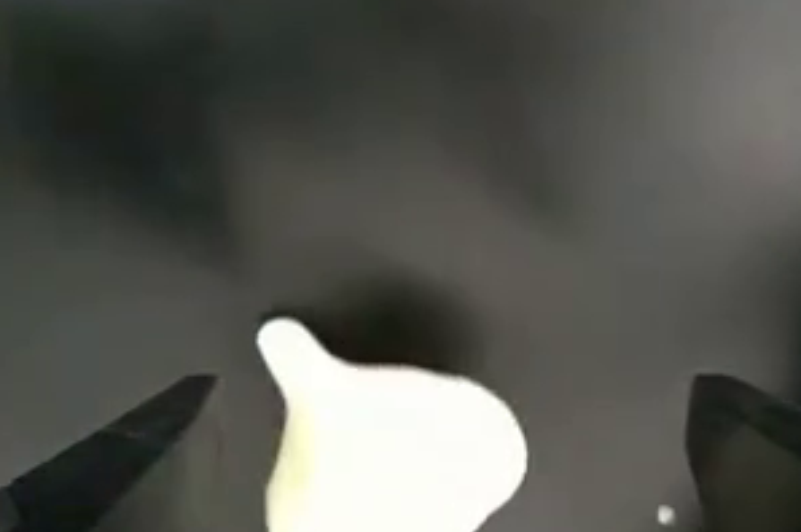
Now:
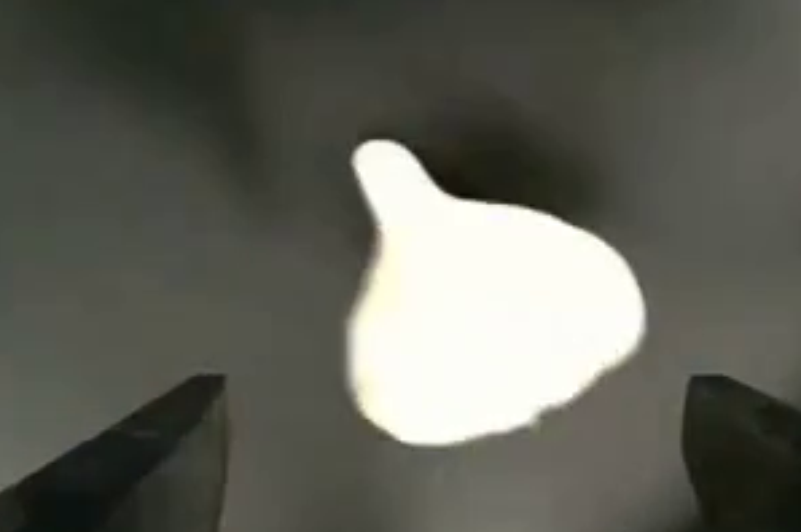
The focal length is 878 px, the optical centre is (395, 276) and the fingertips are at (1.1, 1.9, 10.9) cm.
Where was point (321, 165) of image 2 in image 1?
[235, 335]
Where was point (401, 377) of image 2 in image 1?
out of view
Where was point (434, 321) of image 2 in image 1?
[340, 482]
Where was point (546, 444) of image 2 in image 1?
out of view
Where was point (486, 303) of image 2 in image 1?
[383, 461]
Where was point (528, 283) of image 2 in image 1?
[416, 439]
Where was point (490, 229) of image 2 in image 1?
[383, 394]
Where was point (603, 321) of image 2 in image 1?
[487, 465]
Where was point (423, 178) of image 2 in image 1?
[320, 352]
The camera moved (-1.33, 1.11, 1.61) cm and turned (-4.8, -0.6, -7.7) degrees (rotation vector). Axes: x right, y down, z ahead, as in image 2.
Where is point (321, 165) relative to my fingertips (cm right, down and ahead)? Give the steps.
Same point in image 1: (235, 335)
Lens distortion: small
Without the rotation = (235, 335) rotated by (4.8, 0.6, 7.7) degrees = (243, 240)
Shift in x = 243 - 321 = -78 px
Pixels from centre = 243 - 395 = -152 px
Depth = (focal length · move right - pixels from centre · move ahead) / shift = (878 · (-1.33) - (-152) · 1.61) / (-78) = (-1167.74 - (-244.72)) / (-78) = -923.02 / (-78) = 11.8 cm
Right of the camera = (x - centre x) · depth / focal length = (321 - 395) · 11.8 / 878 = -1.0 cm
Down from the camera = (y - centre y) · depth / focal length = (165 - 276) · 11.8 / 878 = -1.5 cm
Offset = (right, down, depth) - fingertips = (-1.0, -1.5, 11.8) - (1.1, 1.9, 10.9) = (-2.1, -3.4, 0.9) cm
Is that point where the fingertips would close? no
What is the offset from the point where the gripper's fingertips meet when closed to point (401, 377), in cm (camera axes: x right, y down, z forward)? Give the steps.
Same point in image 1: out of view, so can't triangulate
Depth by eye ≈ 11.1 cm
Right of the camera = (x - centre x) · depth / focal length = (401 - 395) · 11.1 / 878 = 0.1 cm
Down from the camera = (y - centre y) · depth / focal length = (377 - 276) · 11.1 / 878 = 1.3 cm
Offset = (right, down, depth) - fingertips = (0.1, 1.3, 11.1) - (1.1, 1.9, 10.9) = (-1.0, -0.6, 0.2) cm
Is that point where the fingertips would close? yes
